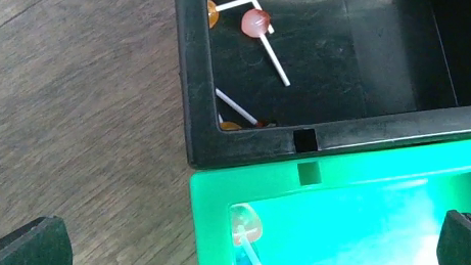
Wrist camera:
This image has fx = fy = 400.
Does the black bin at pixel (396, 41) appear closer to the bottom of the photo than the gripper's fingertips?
No.
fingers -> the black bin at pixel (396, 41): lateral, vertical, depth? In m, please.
0.081 m to the right, 0.003 m up and 0.146 m forward, gripper frame.
